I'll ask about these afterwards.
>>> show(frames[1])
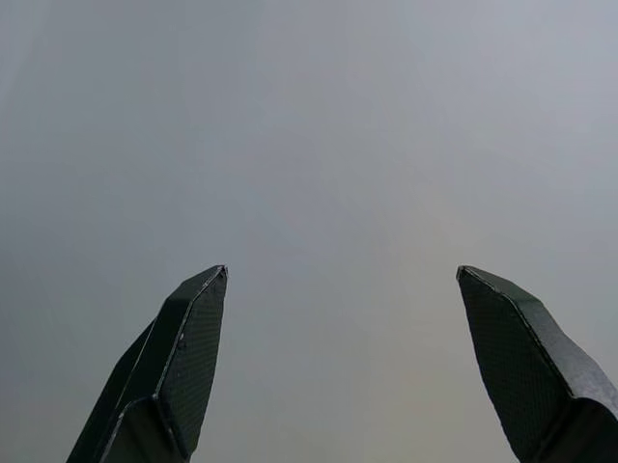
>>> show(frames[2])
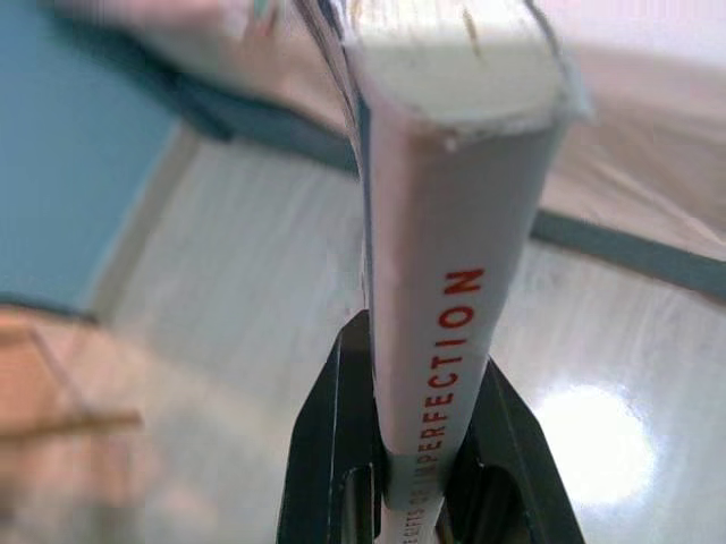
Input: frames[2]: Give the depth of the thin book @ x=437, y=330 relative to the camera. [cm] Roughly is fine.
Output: 5 centimetres
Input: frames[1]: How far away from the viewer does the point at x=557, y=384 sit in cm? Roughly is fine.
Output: 7 centimetres
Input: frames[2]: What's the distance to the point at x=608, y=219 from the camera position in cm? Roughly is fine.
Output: 45 centimetres
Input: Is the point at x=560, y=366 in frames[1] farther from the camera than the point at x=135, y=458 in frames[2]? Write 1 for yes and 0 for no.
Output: 0
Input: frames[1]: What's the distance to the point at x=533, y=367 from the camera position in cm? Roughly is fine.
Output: 7 centimetres
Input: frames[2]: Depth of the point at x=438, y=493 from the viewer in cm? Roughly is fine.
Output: 8 centimetres
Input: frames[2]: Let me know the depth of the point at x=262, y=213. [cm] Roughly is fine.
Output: 85 centimetres
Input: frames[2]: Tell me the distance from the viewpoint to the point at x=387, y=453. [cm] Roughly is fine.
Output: 7 centimetres
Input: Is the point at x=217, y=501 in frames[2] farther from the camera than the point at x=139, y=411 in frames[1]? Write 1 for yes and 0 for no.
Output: 1
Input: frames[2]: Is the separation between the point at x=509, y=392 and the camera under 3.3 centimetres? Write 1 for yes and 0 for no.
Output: 0
